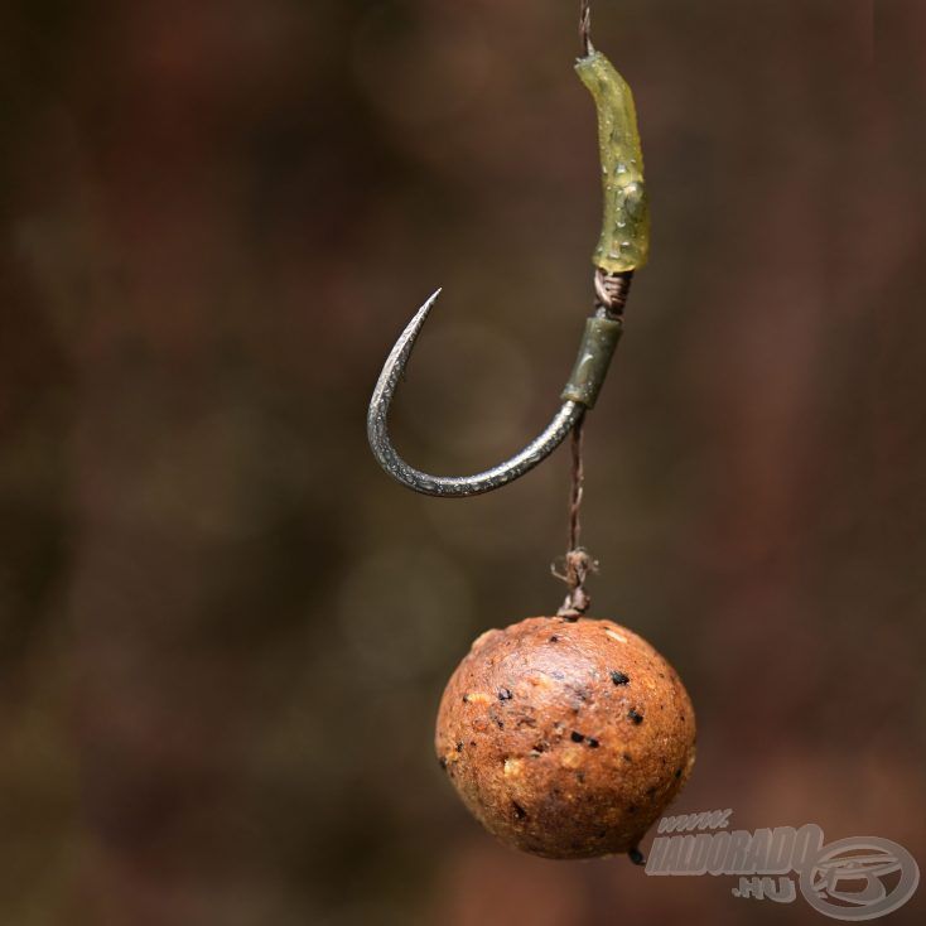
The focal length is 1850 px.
I'd like to know the width of the round bait ball. [mm] Tell me briefly. Around 16 mm across.
